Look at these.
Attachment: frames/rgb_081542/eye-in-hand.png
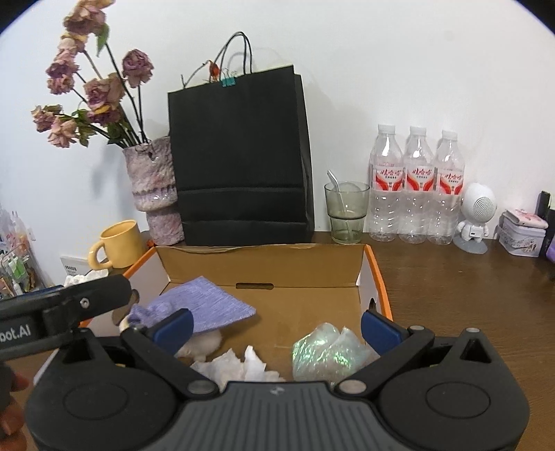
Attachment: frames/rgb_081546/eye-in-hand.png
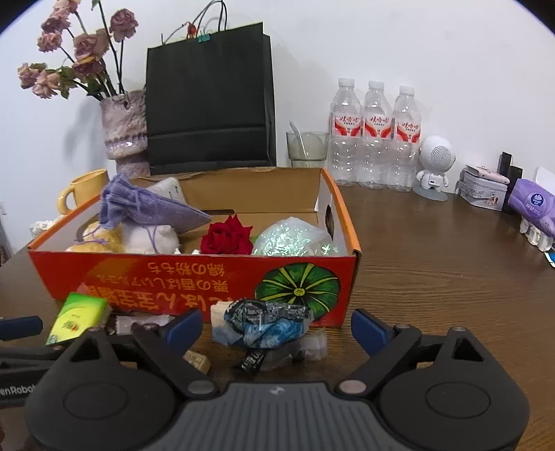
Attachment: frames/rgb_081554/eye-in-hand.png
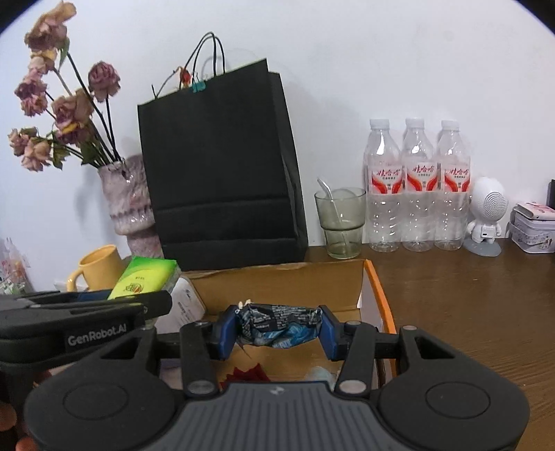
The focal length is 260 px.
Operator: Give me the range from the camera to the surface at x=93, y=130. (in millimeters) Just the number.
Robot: 338
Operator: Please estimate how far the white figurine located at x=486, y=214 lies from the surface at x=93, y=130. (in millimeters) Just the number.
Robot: 705
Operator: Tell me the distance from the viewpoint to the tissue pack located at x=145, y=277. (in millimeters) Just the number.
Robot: 184
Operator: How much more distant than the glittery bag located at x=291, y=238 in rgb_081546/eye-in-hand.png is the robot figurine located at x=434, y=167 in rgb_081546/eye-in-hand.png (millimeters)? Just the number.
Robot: 228
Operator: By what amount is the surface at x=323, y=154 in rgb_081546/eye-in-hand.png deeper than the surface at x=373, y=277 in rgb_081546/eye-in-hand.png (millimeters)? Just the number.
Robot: 219
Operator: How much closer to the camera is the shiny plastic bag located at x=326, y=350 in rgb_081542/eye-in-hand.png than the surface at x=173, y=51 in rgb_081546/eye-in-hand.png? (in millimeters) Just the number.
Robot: 152
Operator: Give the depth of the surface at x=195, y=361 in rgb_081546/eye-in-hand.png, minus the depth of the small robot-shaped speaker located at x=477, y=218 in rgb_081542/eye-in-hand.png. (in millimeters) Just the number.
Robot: -229
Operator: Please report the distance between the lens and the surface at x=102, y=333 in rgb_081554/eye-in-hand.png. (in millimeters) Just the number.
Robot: 92
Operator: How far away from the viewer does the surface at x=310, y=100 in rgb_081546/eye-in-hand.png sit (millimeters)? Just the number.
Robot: 473
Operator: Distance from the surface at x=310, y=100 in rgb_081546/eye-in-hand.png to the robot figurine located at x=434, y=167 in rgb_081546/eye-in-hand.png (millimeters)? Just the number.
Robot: 292
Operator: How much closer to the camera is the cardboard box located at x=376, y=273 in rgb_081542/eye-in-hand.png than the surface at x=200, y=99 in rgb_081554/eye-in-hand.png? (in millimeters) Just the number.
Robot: 58
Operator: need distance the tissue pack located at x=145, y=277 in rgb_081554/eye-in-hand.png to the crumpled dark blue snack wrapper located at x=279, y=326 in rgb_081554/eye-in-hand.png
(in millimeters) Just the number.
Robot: 122
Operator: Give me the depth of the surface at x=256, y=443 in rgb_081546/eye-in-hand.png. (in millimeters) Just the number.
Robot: 39
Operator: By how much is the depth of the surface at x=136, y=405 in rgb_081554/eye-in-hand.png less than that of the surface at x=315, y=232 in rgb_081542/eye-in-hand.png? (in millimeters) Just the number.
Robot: 501
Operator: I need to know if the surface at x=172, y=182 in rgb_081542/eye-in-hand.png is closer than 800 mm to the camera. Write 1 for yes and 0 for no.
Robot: 1
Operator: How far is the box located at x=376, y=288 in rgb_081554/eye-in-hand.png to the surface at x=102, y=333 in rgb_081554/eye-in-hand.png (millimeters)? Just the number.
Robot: 213
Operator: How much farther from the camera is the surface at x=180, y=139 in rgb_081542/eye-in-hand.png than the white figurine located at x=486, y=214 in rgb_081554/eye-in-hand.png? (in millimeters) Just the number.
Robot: 90
